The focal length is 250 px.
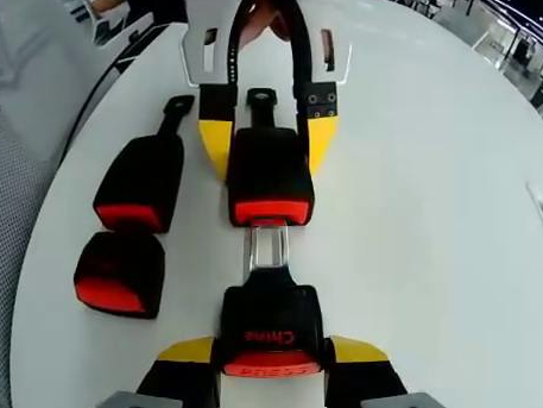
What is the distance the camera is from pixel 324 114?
150 millimetres

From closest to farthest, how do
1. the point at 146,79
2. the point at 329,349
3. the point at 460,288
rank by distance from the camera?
the point at 329,349, the point at 460,288, the point at 146,79

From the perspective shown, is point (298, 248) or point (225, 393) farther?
point (298, 248)

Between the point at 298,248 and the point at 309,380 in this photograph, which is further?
the point at 298,248

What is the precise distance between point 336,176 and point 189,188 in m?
0.112

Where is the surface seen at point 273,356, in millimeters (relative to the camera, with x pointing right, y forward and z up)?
(2, 96, -66)

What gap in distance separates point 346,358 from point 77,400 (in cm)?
15.8

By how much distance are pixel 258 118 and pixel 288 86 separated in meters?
0.091

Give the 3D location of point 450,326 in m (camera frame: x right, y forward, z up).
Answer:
(0.128, 0.128, -0.080)

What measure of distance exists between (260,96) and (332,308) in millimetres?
195

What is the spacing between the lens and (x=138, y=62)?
0.321 metres

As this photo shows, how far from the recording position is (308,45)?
4.90 inches

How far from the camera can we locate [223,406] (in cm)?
9.8

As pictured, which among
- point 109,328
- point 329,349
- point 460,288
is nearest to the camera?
point 329,349

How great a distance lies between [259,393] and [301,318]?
0.161ft

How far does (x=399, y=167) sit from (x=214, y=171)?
0.161 metres

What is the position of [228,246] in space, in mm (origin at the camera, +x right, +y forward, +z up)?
(-26, 152, -26)

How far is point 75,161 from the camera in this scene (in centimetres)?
19.1

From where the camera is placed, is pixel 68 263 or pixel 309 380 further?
pixel 68 263

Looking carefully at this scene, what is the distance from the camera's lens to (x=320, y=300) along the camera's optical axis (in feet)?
0.447

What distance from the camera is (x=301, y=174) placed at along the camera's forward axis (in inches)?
5.79

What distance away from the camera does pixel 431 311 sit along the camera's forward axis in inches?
5.30

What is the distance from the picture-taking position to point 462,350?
117 millimetres
